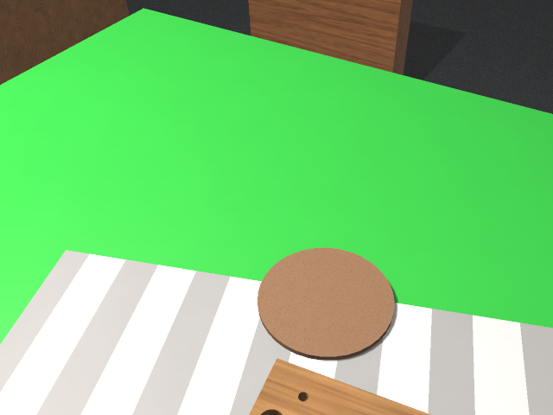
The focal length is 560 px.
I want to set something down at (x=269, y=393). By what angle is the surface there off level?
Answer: 0 degrees
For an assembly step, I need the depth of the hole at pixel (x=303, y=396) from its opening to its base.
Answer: 0.5 centimeters
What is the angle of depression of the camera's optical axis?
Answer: 42 degrees
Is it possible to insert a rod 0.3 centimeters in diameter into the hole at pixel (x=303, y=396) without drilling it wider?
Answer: yes
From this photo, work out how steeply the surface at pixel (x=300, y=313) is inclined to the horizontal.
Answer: 0 degrees
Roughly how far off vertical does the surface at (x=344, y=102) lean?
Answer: 90 degrees
